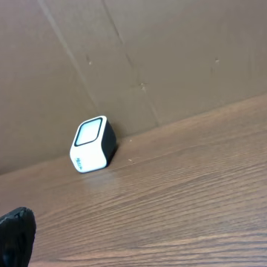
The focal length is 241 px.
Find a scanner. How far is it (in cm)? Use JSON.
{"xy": [93, 144], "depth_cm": 55.8}
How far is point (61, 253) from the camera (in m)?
0.374
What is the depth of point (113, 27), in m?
0.558
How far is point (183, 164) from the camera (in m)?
0.456
